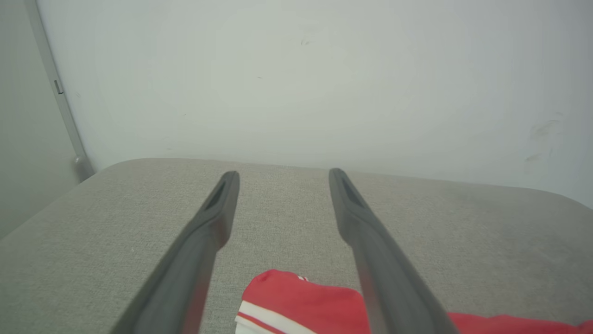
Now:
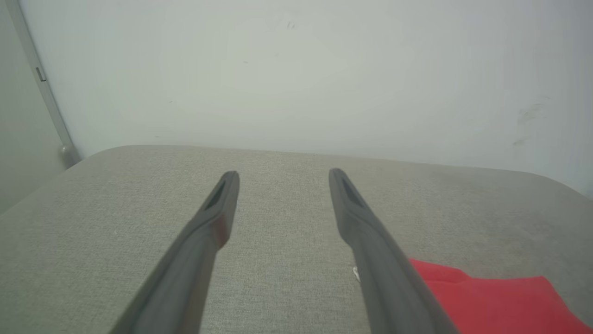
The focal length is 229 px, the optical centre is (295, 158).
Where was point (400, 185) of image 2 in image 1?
[414, 203]
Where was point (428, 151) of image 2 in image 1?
[439, 167]
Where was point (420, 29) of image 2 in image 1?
[431, 48]
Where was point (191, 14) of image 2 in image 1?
[207, 32]
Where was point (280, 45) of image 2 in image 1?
[293, 62]
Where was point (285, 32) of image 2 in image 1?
[298, 50]
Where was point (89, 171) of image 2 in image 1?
[104, 185]
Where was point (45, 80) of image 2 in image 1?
[62, 92]
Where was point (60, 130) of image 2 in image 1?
[74, 141]
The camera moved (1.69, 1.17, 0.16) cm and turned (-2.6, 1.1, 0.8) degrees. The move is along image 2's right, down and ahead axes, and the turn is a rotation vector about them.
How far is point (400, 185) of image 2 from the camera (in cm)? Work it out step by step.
Match in image 1: (414, 203)
Lens distortion: small
Without the rotation = (414, 203) rotated by (2.6, -1.1, -0.8) degrees = (408, 190)
Shift in x = 408 − 400 = 8 px, too small to triangulate
Depth ≈ 41.4 cm
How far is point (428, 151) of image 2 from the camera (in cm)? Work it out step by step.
Match in image 1: (439, 167)
Lens distortion: small
Without the rotation = (439, 167) rotated by (2.6, -1.1, -0.8) degrees = (433, 155)
Shift in x = 433 − 428 = 5 px, too small to triangulate
Depth ≈ 71.9 cm
